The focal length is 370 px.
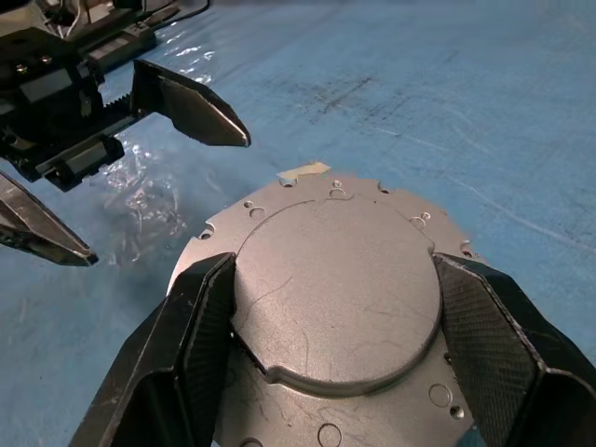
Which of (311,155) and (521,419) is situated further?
(311,155)

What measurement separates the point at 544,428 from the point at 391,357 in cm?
2.9

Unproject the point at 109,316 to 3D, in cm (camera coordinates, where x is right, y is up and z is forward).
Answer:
(-10.2, -5.0, 20.2)

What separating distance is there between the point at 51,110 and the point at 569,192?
22.9 cm

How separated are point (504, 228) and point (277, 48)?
369 millimetres

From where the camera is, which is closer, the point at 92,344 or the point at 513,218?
the point at 513,218

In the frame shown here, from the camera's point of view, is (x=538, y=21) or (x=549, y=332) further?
(x=538, y=21)

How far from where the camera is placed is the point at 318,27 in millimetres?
448

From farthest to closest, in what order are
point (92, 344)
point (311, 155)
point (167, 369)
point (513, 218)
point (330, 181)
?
point (311, 155)
point (92, 344)
point (513, 218)
point (330, 181)
point (167, 369)

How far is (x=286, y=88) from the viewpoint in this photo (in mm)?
341

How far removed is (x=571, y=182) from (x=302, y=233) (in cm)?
13.9

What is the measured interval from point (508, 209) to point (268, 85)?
0.264m

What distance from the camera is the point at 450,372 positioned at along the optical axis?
0.085m

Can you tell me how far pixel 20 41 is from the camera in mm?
144

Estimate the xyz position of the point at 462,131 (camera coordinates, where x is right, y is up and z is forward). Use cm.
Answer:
(9.9, 5.6, 21.5)

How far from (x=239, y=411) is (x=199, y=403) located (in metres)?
0.015

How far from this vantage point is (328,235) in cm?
10.5

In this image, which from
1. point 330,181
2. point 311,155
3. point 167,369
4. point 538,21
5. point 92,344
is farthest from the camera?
point 538,21

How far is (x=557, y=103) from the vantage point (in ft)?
0.671

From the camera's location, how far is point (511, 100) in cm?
22.0

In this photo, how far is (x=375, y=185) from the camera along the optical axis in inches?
4.90

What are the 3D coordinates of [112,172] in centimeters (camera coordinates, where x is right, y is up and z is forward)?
(-16.7, 4.9, 33.5)

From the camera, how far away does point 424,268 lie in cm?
9.8
